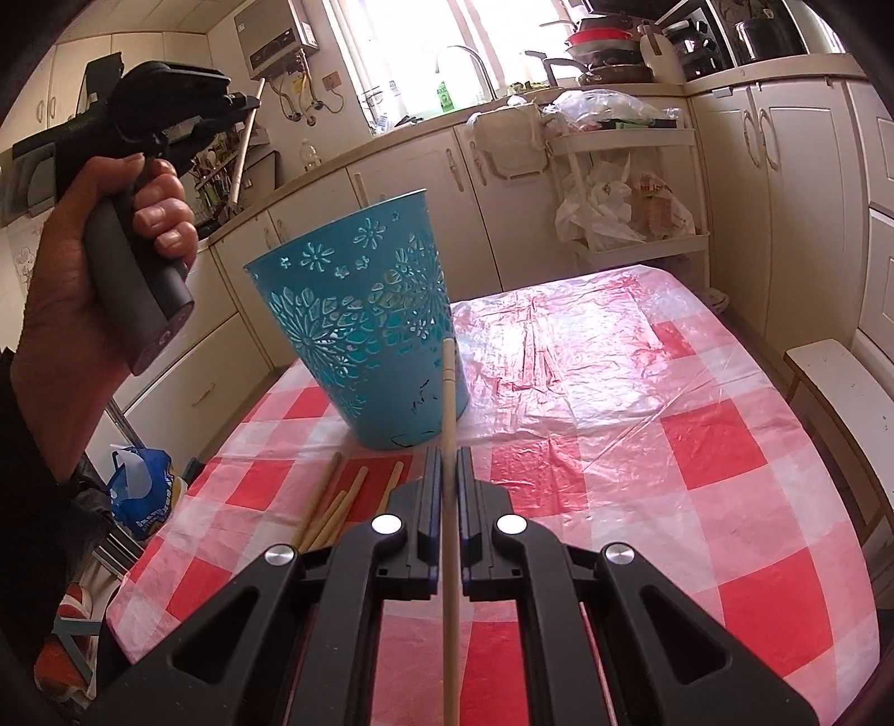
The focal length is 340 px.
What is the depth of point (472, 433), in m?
0.235
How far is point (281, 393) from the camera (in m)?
0.380
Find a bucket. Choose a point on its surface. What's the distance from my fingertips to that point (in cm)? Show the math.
Where the fingertips would meet: at (452, 468), depth ≈ 12.9 cm
Bucket: at (355, 291), depth ≈ 17.5 cm
Ahead = object depth - fingertip depth = 17.5 - 12.9 = 4.6 cm
Right of the fingertips ≈ -5.1 cm
Down from the fingertips ≈ -8.1 cm
Distance = √(ahead² + right² + down²) = √(4.6² + (-5.1)² + (-8.1)²) = 10.6 cm
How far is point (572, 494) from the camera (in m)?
0.167
